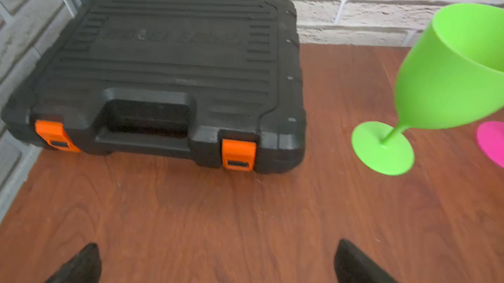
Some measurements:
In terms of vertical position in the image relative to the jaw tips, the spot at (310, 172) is further up.
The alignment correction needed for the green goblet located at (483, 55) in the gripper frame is 0.23 m to the right and 0.04 m up.
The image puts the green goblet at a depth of 0.21 m.
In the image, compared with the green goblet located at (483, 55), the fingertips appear lower.
